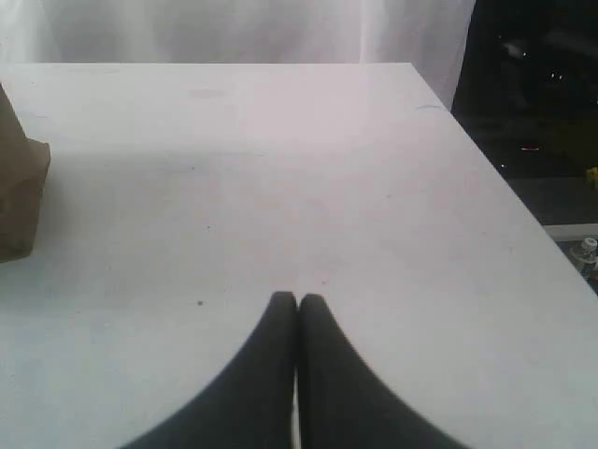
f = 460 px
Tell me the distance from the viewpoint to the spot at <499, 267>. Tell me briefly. I'd say 36.8 centimetres.
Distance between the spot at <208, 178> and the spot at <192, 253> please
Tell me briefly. It's about 10.8 centimetres.
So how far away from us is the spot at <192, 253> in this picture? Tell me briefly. Roughly 37.4 centimetres from the viewpoint.
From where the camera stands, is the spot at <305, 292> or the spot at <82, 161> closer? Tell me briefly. Should be the spot at <305, 292>.
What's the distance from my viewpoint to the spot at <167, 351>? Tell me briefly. Approximately 30.2 centimetres.
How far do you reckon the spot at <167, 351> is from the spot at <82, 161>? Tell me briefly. It comes to 26.2 centimetres.
